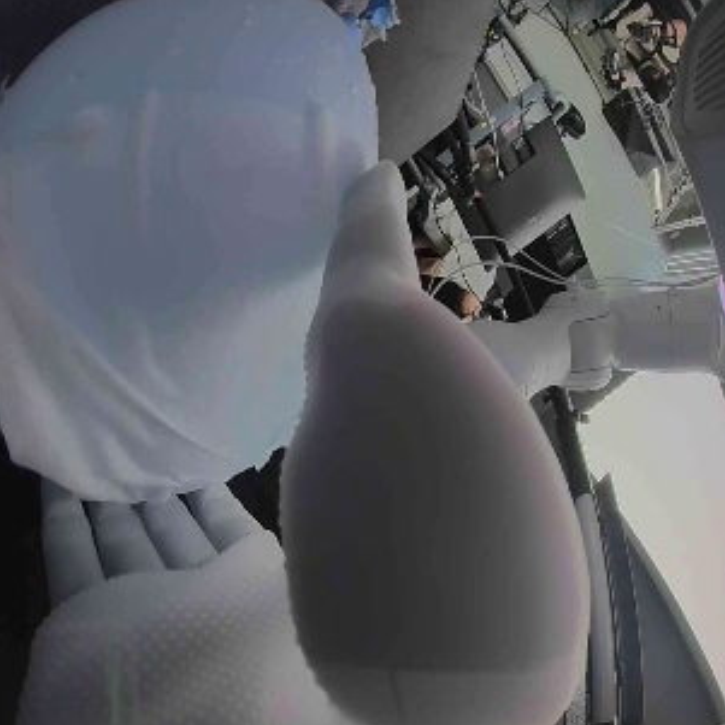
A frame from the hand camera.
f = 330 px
From the surface at (540,157), how far is the surface at (535,143)? Say it as you would aloud. two inches
I want to know how far the surface at (521,143) is from the surface at (545,181). Say it as you would aloud. six inches
I need to know: is the surface at (535,143) over 24 inches from the camera? (Y/N) Y
Camera distance of the surface at (540,157)? Say it as you would aloud. forty-six inches
Range to the surface at (521,143)? Say it as you would aloud. forty-seven inches
Tell me the distance from the viewpoint to the surface at (545,181). Say it as you would aloud. forty-six inches
